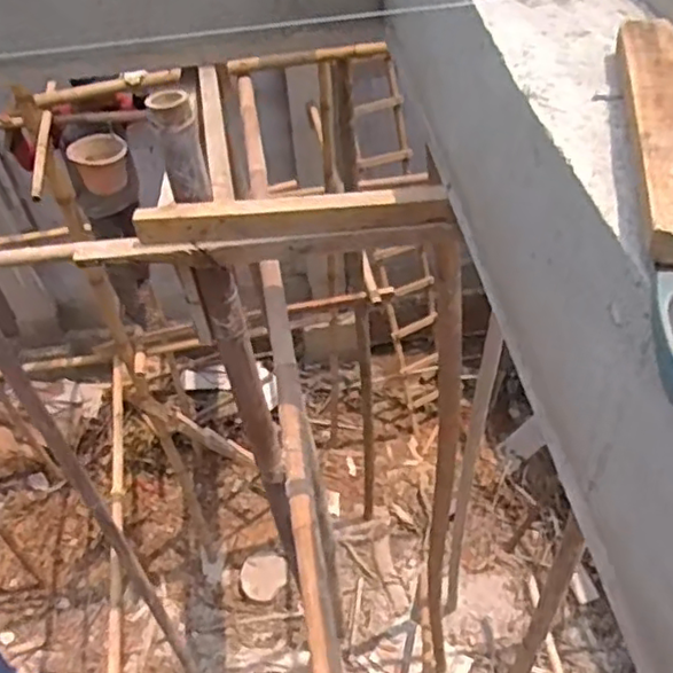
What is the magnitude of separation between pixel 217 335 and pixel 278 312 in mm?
721

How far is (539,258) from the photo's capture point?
2.572 feet

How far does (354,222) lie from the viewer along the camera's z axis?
1.205m

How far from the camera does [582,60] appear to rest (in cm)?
78.9

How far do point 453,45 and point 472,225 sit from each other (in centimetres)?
25.1

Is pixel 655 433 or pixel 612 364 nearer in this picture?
pixel 655 433

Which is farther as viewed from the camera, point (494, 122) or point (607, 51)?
point (494, 122)

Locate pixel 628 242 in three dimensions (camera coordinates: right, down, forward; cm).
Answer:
(23.6, -7.6, 59.0)

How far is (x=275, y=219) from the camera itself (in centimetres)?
120.2

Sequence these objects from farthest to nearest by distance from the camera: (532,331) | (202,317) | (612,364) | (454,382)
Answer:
1. (454,382)
2. (202,317)
3. (532,331)
4. (612,364)

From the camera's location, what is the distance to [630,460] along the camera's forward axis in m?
0.626

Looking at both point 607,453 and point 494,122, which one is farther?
point 494,122

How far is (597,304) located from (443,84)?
59.4 cm

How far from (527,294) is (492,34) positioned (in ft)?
0.998

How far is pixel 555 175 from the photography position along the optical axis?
0.701m

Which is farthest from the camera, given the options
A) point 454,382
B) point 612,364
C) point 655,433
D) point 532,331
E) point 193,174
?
point 454,382

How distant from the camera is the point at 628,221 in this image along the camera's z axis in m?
0.604

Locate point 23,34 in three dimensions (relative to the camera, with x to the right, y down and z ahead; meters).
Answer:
(-0.628, -0.604, 1.446)

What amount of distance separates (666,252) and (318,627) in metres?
1.179

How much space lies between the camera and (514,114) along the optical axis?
31.98 inches

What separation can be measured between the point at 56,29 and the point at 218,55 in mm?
324

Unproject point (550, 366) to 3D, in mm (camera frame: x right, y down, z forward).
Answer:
(237, 33, 804)

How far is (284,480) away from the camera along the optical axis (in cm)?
178.5
